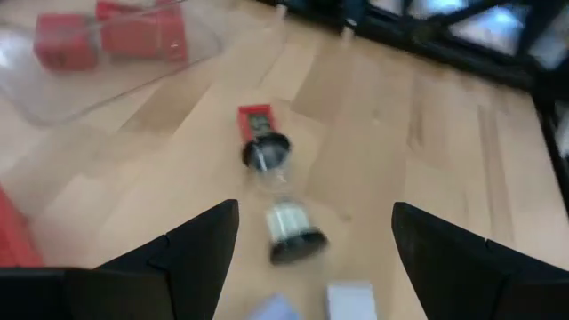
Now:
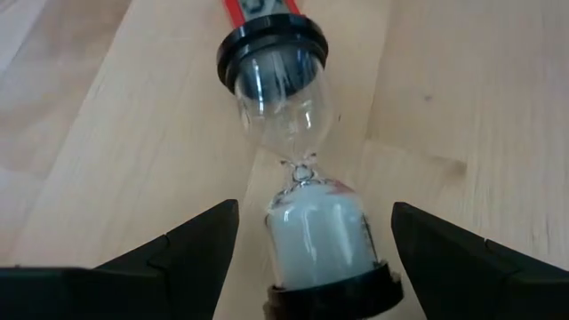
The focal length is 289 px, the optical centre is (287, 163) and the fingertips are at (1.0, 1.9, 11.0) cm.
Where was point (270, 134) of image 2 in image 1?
[268, 182]
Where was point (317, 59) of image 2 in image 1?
[288, 151]
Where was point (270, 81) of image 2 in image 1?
[268, 158]
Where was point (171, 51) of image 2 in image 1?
[207, 140]
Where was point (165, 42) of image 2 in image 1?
[205, 135]
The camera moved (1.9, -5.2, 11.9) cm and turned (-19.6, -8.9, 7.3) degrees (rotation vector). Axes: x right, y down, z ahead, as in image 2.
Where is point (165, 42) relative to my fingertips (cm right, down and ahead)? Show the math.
Same point in image 1: (205, 135)
Lens distortion: small
Corrected for the turn = (205, 135) rotated by (19.6, 8.9, -7.3) degrees = (237, 39)
Shift in x = 237 - 165 = 72 px
Pixels from centre = 237 - 287 = -50 px
Depth = (focal length · move right - pixels from centre · move ahead) / shift = (289 · 1.9 - (-50) · 11.9) / 72 = (549.1 - (-595)) / 72 = 1144.1 / 72 = 15.9 cm
Right of the camera = (x - centre x) · depth / focal length = (165 - 287) · 15.9 / 289 = -6.7 cm
Down from the camera = (y - centre y) · depth / focal length = (42 - 163) · 15.9 / 289 = -6.7 cm
From the fingertips = (right, down, depth) - fingertips = (-6.7, -6.7, 15.9) - (1.0, 1.9, 11.0) = (-7.7, -8.6, 4.9) cm
Between the fingers? no
